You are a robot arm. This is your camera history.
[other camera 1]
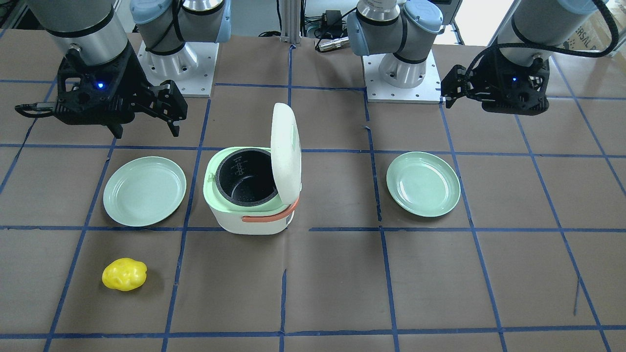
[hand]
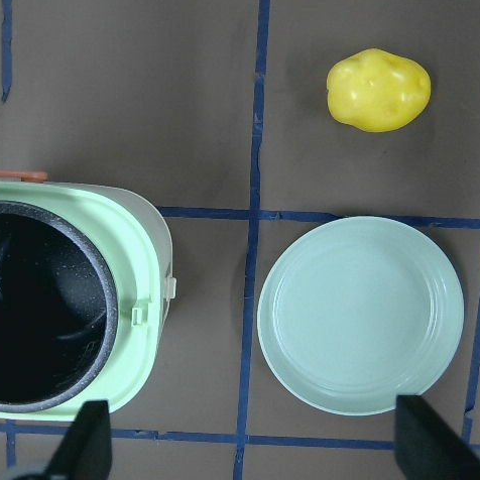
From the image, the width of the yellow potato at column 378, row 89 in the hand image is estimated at 91 mm.
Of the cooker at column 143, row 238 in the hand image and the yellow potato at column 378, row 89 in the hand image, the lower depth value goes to the cooker.
